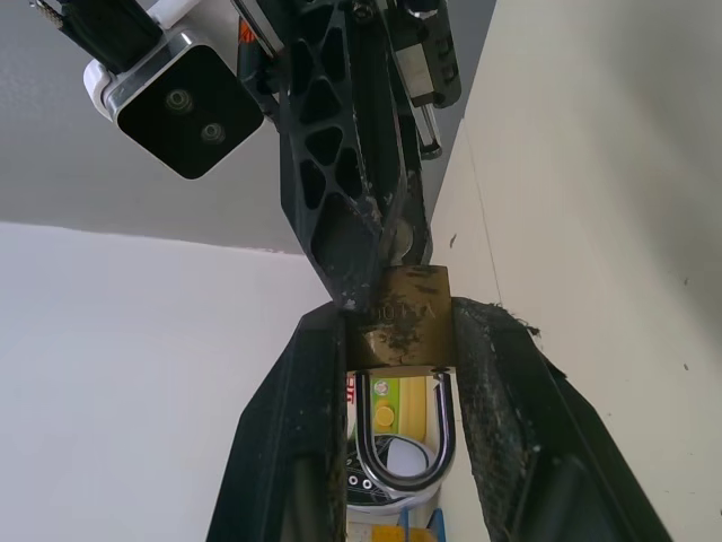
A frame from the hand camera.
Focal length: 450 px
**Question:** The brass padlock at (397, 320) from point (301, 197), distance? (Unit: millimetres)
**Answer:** Best guess: 34 mm.

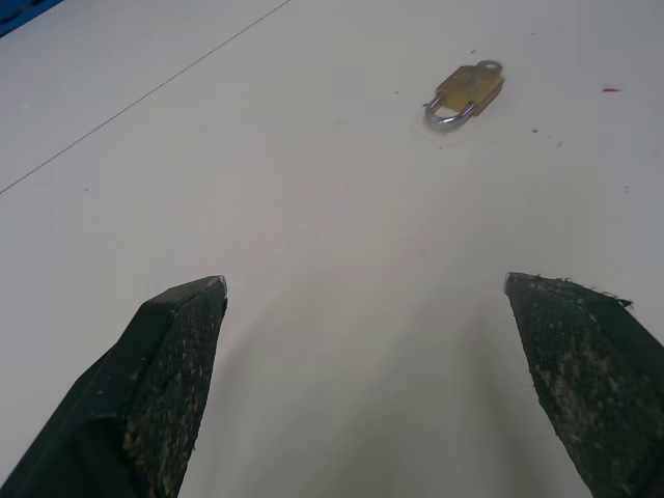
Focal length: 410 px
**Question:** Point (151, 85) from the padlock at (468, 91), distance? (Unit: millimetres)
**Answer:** Best guess: 203 mm.

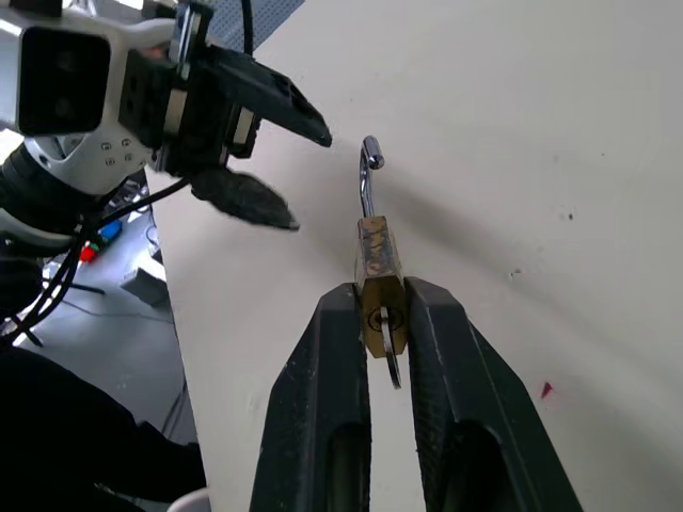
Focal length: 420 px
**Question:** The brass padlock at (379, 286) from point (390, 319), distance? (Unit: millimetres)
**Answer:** Best guess: 8 mm.

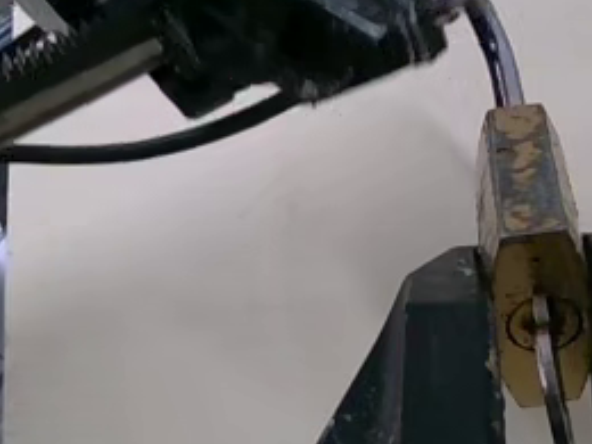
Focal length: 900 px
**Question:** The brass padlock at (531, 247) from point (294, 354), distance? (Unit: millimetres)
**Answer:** Best guess: 213 mm.

